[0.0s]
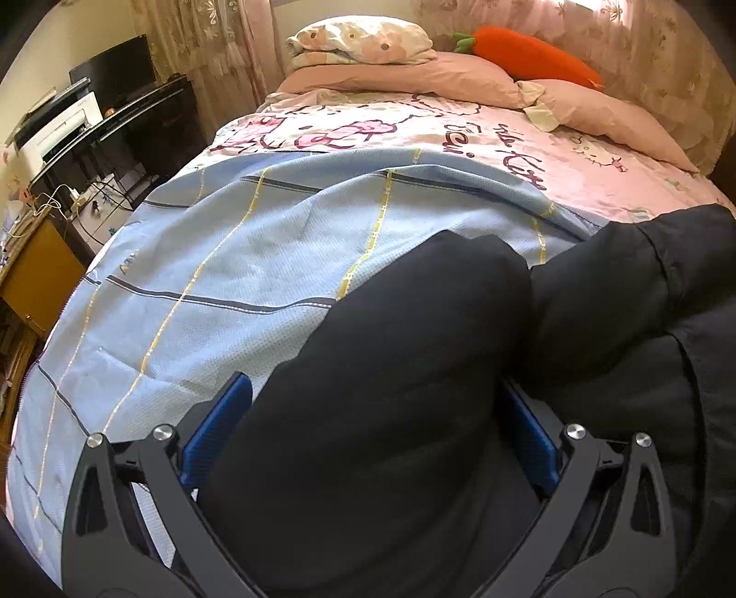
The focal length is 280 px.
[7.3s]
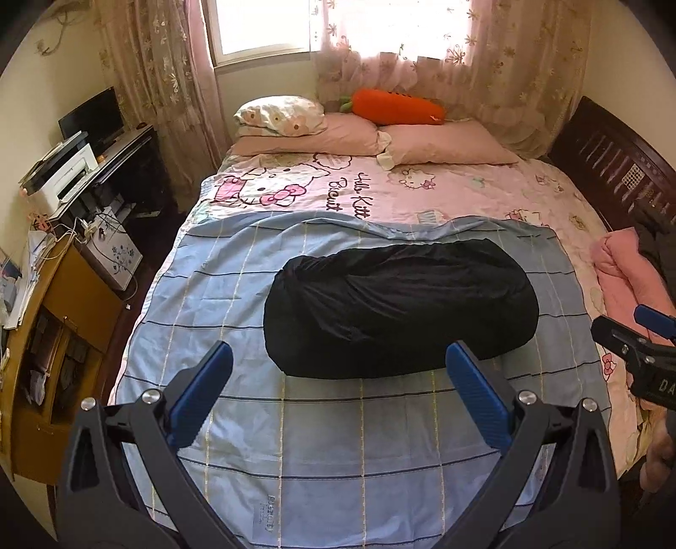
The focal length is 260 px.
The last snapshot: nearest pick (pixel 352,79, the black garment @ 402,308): black garment @ 402,308
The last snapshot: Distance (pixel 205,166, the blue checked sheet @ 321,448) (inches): 62.4
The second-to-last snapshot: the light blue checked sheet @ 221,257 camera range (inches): 9.6
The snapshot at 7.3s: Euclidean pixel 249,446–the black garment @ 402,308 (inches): 15.4
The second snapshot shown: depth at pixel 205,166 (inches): 54.5
